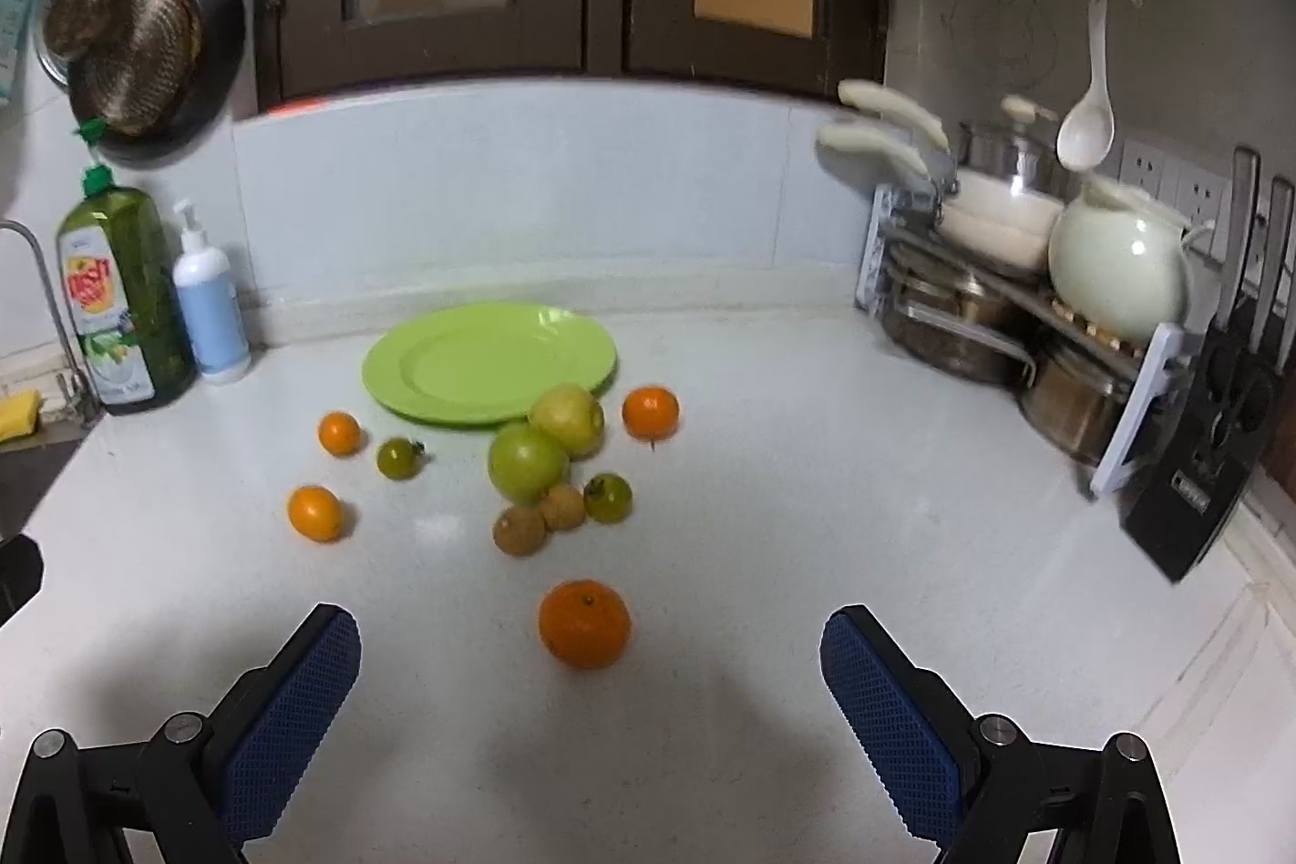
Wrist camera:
Prompt: For moving the big orange at (584, 622) to the green plate at (478, 363), state the direction in the image: up or down.
[1] down
[2] up
Response: 2

Prompt: width of the big orange at (584, 622) more than 0.66in?
[1] Yes
[2] No
Response: 1

Prompt: The big orange at (584, 622) stays put; to reach it, must the green plate at (478, 363) move farther from the camera or closer to it?
[1] closer
[2] farther
Response: 1

